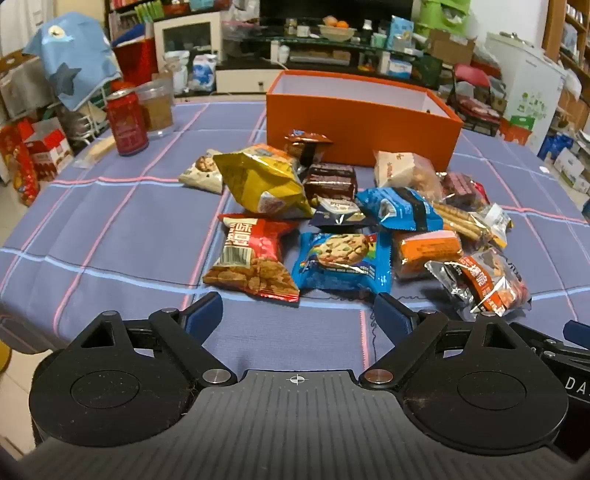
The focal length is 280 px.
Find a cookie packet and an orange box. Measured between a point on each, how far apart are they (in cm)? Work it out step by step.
Cookie packet: at (343, 260), depth: about 23.0 cm
Orange box: at (367, 115), depth: about 34.2 cm
Gap across the image: about 18.9 cm
Depth gap = 34.2 - 23.0 = 11.2 cm
Total distance = sqrt(gap across the image^2 + depth gap^2) = sqrt(18.9^2 + 11.2^2) = 22.0 cm
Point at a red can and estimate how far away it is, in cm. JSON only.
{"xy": [124, 110], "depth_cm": 36.4}
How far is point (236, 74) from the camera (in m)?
1.449
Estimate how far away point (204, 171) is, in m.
0.344
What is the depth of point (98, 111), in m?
1.032
